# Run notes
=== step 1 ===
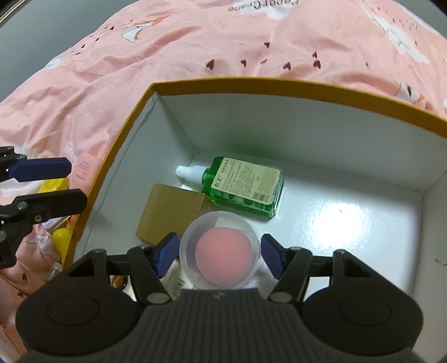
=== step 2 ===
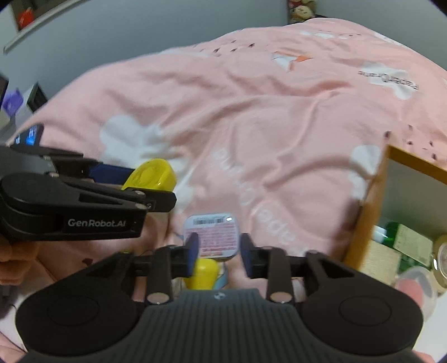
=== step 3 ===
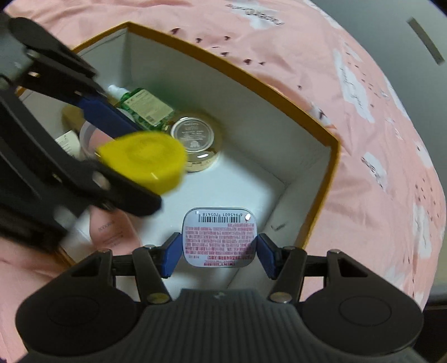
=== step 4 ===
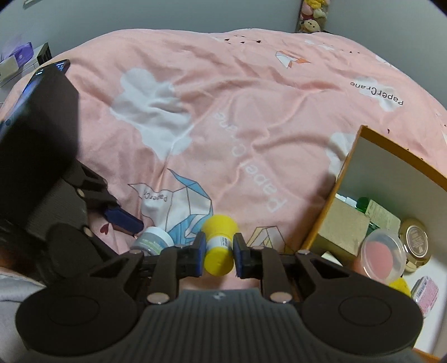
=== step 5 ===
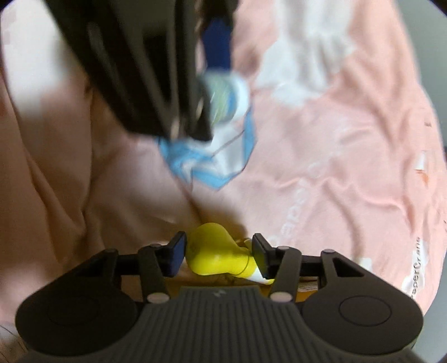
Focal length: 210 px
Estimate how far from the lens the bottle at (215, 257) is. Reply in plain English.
I'd estimate 126 mm.
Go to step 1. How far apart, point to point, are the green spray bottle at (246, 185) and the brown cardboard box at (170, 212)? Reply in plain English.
Looks like 75 mm.
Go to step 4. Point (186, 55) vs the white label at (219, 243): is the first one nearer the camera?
No.
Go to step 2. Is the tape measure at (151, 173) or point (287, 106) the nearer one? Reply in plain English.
It's the tape measure at (151, 173).
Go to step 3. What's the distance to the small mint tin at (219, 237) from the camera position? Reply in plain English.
I'd estimate 131 mm.
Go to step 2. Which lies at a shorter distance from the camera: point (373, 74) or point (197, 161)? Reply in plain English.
Looks like point (197, 161).
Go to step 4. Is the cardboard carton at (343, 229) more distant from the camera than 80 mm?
Yes.
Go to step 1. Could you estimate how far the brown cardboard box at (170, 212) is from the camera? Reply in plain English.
190 mm from the camera.
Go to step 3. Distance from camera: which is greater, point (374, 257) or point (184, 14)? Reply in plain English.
Point (184, 14).
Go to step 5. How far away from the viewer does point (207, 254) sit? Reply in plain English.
Maybe 127 mm.
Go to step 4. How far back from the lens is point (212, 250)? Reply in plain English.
Somewhere near 124 mm.
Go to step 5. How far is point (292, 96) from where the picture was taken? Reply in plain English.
About 173 mm.
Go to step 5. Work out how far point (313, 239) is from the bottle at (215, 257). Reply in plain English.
~133 mm
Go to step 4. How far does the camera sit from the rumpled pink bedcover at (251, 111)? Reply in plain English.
About 303 mm.
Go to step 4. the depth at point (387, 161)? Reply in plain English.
Roughly 203 mm from the viewpoint.
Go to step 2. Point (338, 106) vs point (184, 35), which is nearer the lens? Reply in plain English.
Point (338, 106) is closer.
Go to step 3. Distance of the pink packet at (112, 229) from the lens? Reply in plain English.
The pink packet at (112, 229) sits about 173 mm away.
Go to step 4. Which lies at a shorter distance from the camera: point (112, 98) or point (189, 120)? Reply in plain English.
Point (112, 98) is nearer the lens.
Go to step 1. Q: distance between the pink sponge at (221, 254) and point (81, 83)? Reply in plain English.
~367 mm
